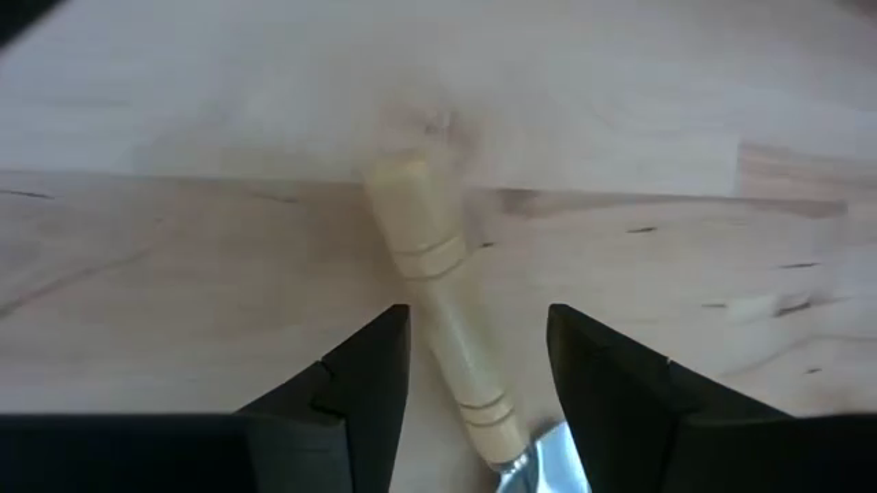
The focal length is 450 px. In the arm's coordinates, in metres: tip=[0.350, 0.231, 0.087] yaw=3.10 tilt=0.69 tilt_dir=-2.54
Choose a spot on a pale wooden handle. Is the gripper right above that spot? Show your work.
Pale wooden handle: at (443, 308)
Going straight down, the gripper lands at: (457, 323)
Error right in the image: about -0.004 m
Error up in the image: about 0.004 m
Image right, in the arm's axes = (cos(yaw), sin(yaw)) = (cos(3.10), sin(3.10)) = (-0.999, 0.042)
Image up, in the arm's axes = (-sin(yaw), cos(yaw)) = (-0.042, -0.999)
Move = error right * image right + error up * image up = -0.004 * (-0.999, 0.042) + 0.004 * (-0.042, -0.999) = (0.004, -0.004) m
Target = tip + move = (0.350, 0.231) + (0.004, -0.004) = (0.354, 0.227) m
Length of the move = sqrt(0.004^2 + (-0.004)^2) = 0.006 m
Lined up (within 0.02 m)? 0.006 < 0.02, so yes
